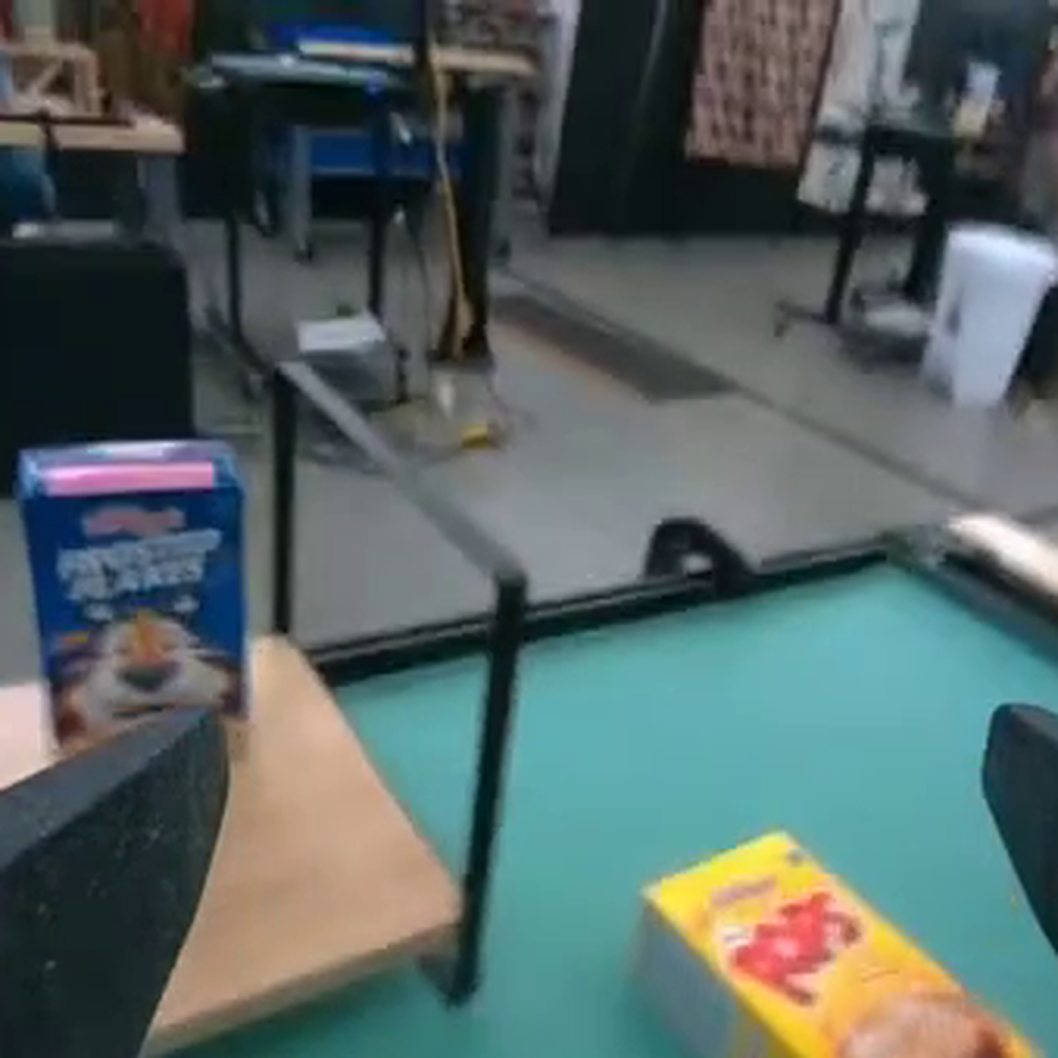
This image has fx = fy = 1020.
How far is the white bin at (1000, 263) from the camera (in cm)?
406.9
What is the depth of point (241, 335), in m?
3.569
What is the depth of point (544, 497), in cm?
309.5
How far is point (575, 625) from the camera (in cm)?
61.1
